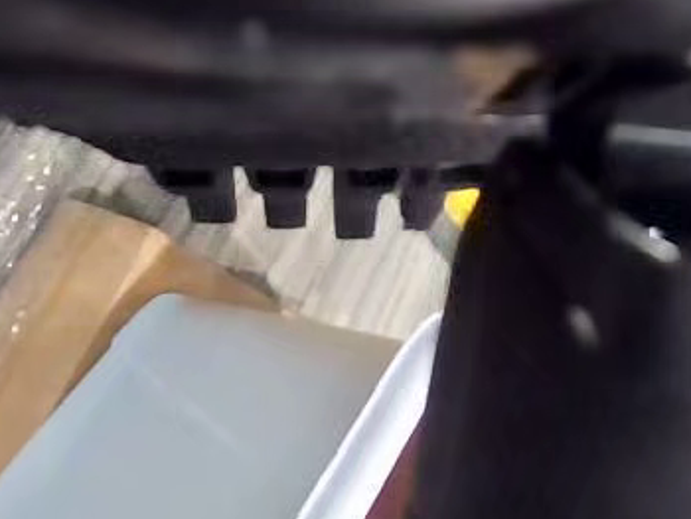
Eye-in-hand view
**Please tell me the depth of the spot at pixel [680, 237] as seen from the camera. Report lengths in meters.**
Roughly 0.047 m.

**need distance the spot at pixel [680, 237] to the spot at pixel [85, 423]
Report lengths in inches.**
~21.7 in

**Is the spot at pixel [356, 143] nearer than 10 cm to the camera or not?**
Yes.

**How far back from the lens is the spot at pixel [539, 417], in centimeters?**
The camera is 5.3 cm from the spot at pixel [539, 417].

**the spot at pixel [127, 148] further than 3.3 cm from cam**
Yes.

